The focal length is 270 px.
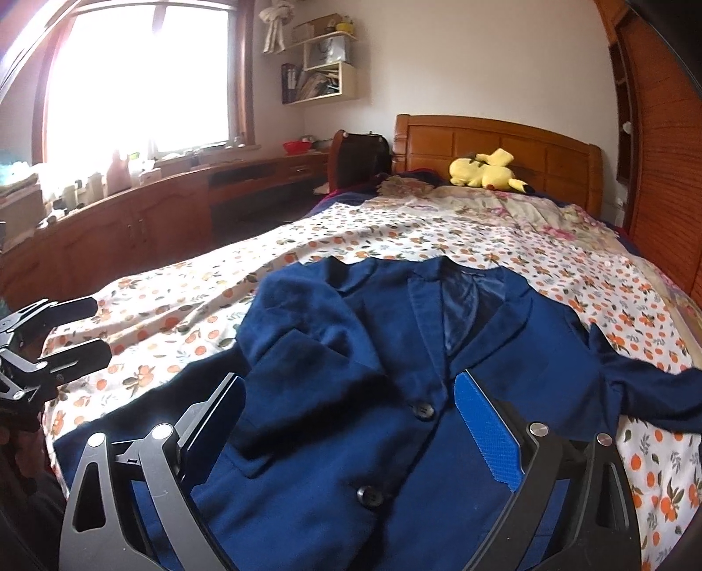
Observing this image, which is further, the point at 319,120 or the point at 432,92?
the point at 319,120

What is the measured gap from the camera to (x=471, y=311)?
0.395 m

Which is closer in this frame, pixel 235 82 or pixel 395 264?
pixel 395 264

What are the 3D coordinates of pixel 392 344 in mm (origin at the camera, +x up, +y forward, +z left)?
(-57, 338, -53)

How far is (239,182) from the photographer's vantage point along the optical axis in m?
1.243

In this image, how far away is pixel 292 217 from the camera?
51.57 inches

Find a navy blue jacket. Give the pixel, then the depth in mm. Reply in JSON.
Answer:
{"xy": [439, 395], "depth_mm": 255}

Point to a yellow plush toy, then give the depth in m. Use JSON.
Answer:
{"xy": [487, 171], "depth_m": 1.298}

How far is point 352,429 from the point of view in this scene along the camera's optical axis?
0.220 meters

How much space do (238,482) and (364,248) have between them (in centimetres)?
56.5

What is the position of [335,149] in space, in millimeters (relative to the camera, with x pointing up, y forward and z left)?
(700, 1123, 76)

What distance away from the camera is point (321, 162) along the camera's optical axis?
68.57 inches

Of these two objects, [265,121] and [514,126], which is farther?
[265,121]

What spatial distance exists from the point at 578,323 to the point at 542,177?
149.2 centimetres

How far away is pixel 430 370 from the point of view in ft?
0.948

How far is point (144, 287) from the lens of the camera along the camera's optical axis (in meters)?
0.490

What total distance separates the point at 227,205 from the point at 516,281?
134.6 centimetres

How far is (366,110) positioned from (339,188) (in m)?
1.036

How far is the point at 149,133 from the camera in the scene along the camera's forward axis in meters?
1.035
